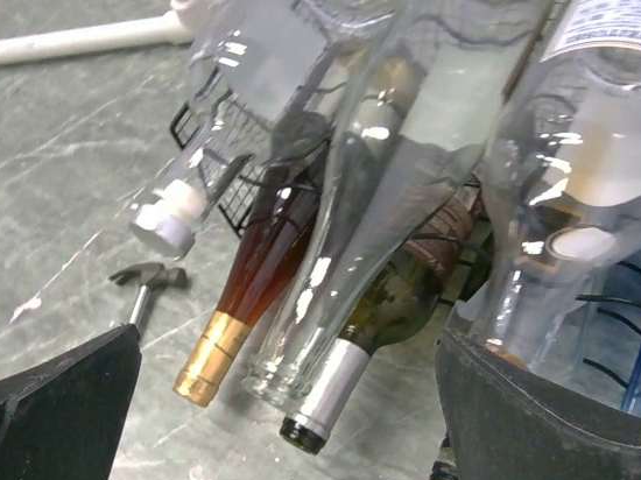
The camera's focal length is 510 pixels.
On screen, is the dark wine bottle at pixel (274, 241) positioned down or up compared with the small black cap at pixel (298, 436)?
up
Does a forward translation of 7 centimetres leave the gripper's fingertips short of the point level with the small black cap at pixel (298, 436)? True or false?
false
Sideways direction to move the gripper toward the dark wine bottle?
left
